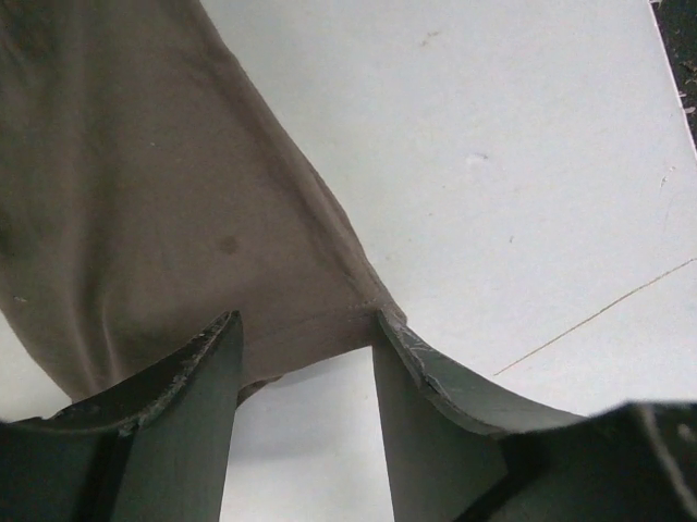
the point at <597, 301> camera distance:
153 millimeters
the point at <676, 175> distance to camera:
135 millimeters
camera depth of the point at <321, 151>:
159 millimeters
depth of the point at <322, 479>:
212 millimeters
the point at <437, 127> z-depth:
147 millimeters
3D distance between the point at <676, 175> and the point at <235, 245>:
135 millimeters
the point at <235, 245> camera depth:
166 millimeters
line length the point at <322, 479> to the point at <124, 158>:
161 millimeters
